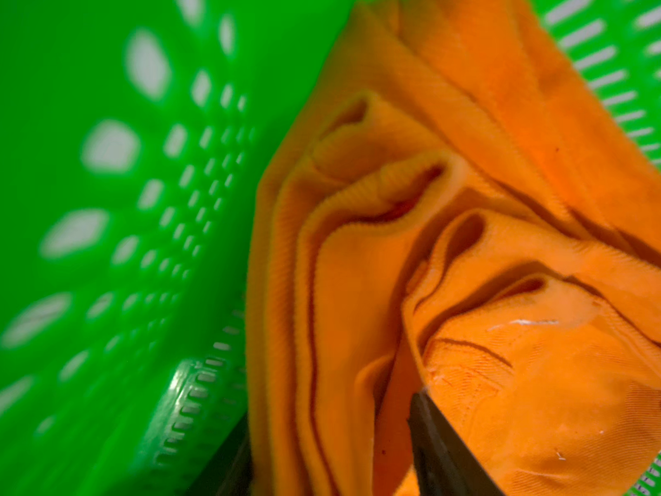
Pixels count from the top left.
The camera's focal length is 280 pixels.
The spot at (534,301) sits 11 centimetres from the camera.
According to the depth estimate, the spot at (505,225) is 10 centimetres from the camera.
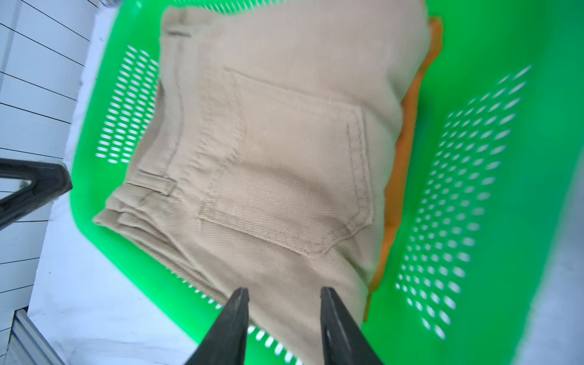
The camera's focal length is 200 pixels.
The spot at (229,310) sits 8 centimetres from the camera.
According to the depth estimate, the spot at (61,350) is 36 centimetres from the camera.
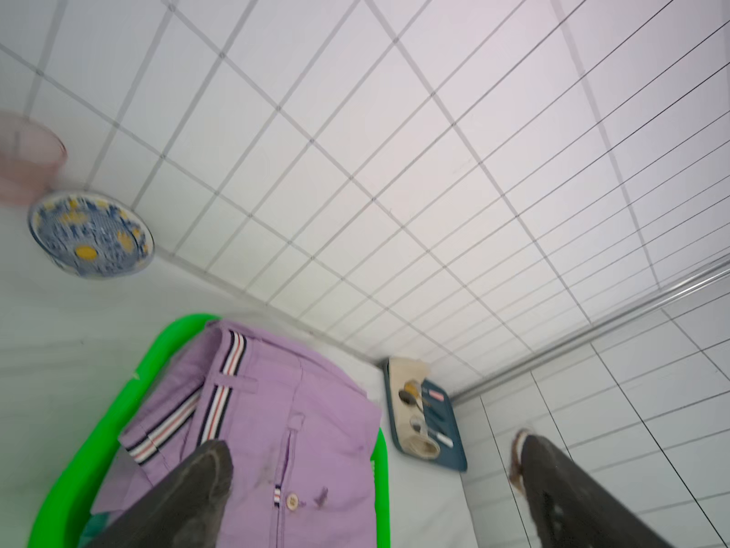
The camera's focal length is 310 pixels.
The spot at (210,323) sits 39 centimetres from the camera.
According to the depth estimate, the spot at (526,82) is 42 centimetres from the camera.
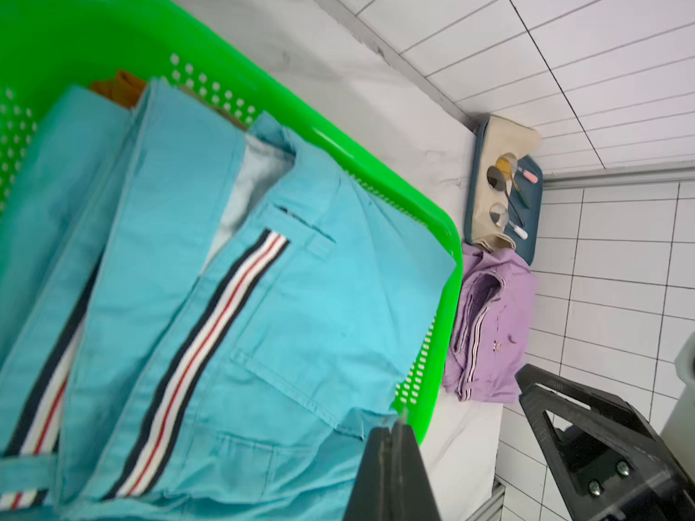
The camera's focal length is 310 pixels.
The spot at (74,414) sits 15 centimetres from the camera.
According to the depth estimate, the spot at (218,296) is 18 centimetres from the camera.
